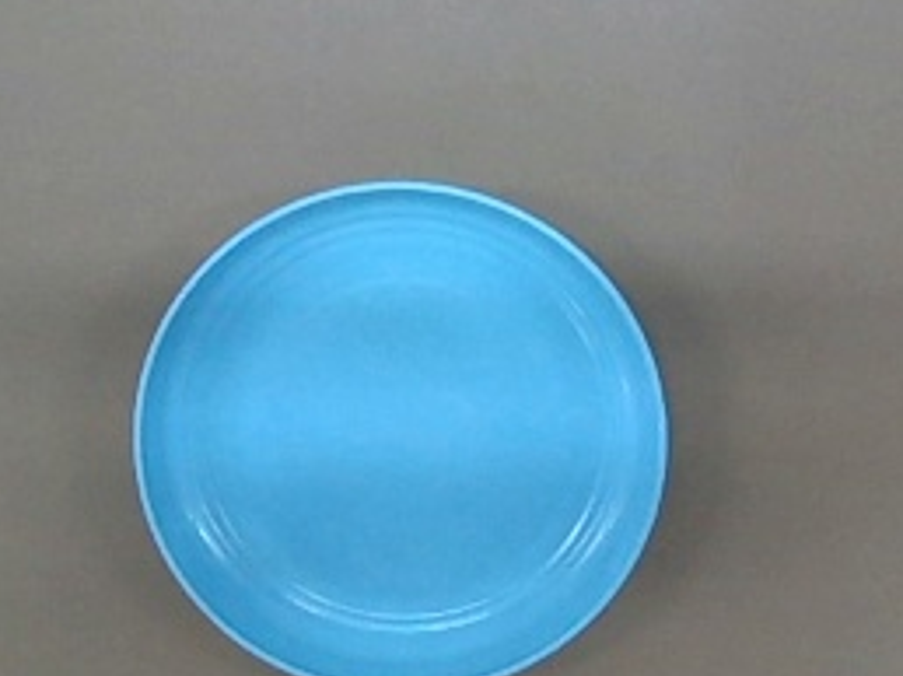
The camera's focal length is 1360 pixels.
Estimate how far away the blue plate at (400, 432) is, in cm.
50.9
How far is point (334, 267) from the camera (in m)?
0.517
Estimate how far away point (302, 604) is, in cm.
53.0
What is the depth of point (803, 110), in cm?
51.5
